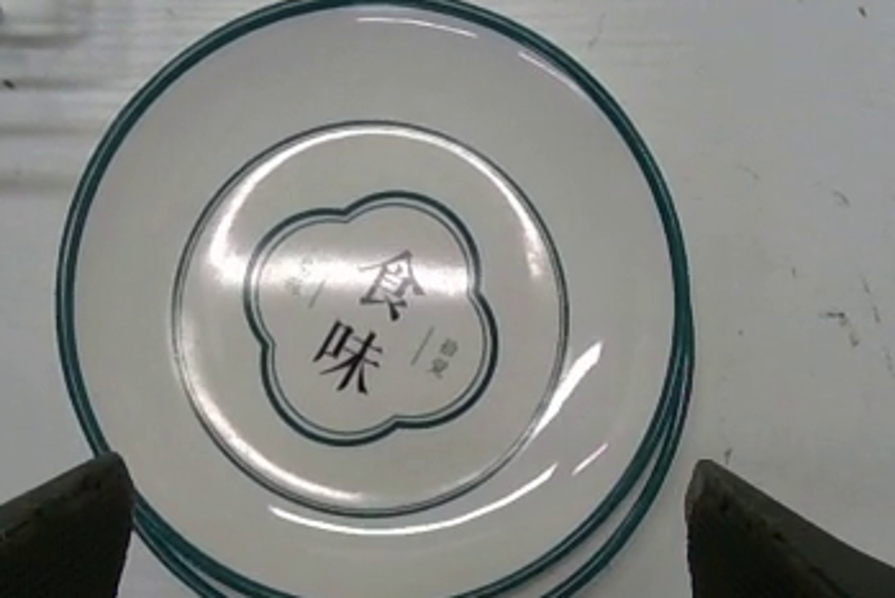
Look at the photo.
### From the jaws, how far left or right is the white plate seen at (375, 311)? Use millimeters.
left by 16 millimeters

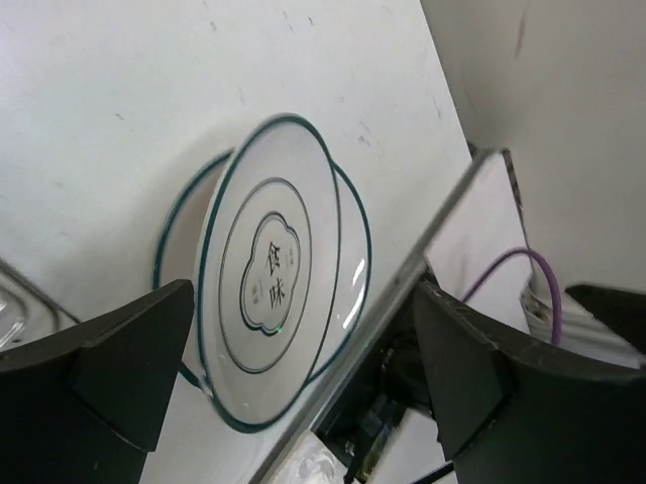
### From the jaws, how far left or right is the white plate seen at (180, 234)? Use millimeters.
left by 76 millimeters

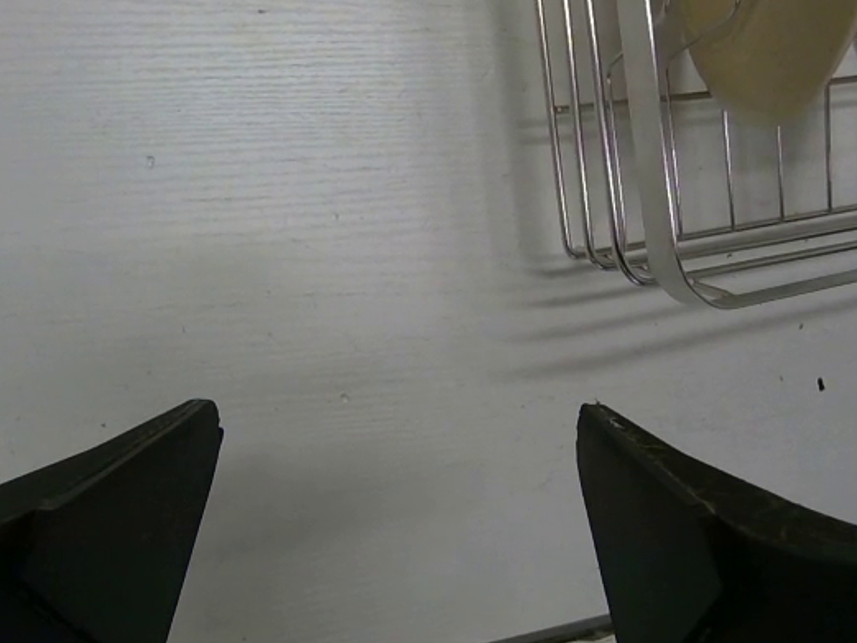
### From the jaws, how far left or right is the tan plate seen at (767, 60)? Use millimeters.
right by 123 millimeters

